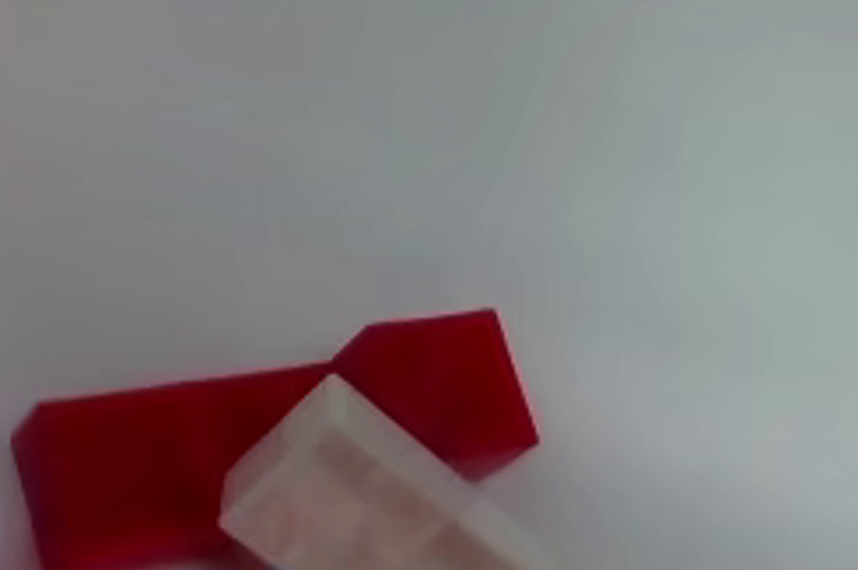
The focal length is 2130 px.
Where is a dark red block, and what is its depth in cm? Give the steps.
Pixel: (439, 375)
Opposite edges: (407, 320), (461, 472)
Span in the image = sqrt((461 - 407)^2 + (472 - 320)^2) = 161 px
Physical span: about 1.7 cm
Depth = focal length * physical span / span in the image = 2130 * 1.7 / 161 = 22.5 cm
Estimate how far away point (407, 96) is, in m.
0.238
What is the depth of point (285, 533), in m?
0.201
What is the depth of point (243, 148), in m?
0.231
